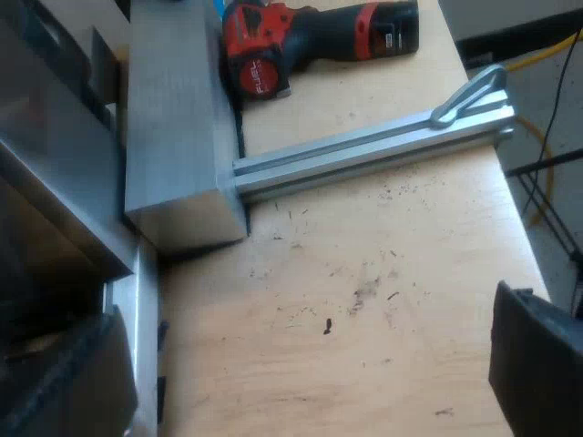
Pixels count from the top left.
Input: Which one is deeper in the image, the point at (330, 111) or the point at (506, 202)?
Output: the point at (330, 111)
Input: Estimate the distance between the camera and the point at (89, 350). [centimetres]
Output: 9.1 cm
Input: what's the real distance the point at (414, 216) to the point at (148, 75)
[centimetres]
Output: 27.2 cm
